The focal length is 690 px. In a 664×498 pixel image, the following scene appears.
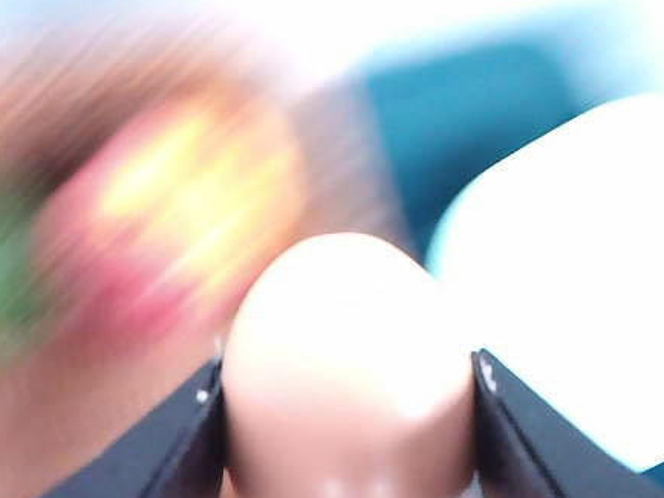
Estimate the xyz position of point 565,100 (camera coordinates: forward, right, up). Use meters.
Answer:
(0.410, 0.140, 0.090)

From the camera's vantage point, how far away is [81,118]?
1.019 feet

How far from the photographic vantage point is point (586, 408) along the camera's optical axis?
32.7 cm

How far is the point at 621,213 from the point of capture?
13.50 inches

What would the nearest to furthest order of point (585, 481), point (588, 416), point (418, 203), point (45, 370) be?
1. point (585, 481)
2. point (45, 370)
3. point (588, 416)
4. point (418, 203)

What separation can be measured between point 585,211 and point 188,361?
0.201 metres

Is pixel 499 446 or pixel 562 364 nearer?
pixel 499 446

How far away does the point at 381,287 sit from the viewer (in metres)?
0.109

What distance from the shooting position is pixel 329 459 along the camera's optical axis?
10.2cm

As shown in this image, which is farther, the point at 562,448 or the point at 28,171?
the point at 28,171

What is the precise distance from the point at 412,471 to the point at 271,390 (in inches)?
0.93

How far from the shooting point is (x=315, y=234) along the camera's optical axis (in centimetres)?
34.1

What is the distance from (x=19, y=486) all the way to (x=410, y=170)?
229 millimetres

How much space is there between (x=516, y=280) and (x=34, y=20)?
0.893ft

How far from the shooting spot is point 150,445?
0.095 meters

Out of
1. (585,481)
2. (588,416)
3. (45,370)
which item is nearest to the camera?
(585,481)

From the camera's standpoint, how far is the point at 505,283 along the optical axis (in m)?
0.333

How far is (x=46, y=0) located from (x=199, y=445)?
326 millimetres

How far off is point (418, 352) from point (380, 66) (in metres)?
0.310

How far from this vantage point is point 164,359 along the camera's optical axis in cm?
28.8

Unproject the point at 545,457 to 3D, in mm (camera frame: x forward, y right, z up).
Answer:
(90, 27, -27)

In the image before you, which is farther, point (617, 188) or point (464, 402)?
point (617, 188)

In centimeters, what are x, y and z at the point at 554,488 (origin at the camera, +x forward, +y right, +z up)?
(8.4, 2.7, -2.8)
